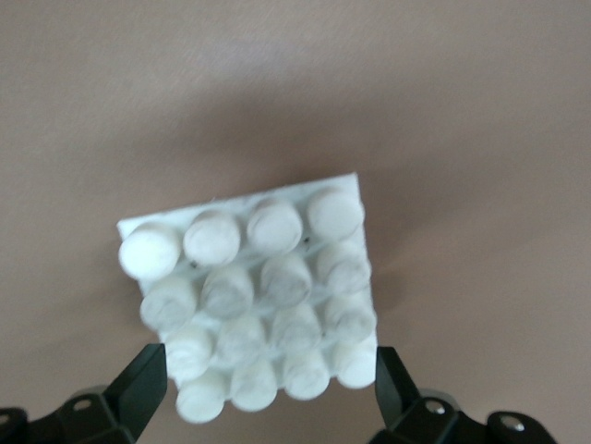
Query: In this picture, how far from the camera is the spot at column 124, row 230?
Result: About 18.7 cm.
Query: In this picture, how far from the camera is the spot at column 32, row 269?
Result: About 18.9 cm.
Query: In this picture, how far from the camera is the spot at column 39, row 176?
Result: About 17.5 cm.
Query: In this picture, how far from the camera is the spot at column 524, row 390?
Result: About 25.9 cm.
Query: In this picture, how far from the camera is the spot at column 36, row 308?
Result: About 19.7 cm.
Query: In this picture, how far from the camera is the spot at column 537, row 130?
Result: About 19.8 cm.
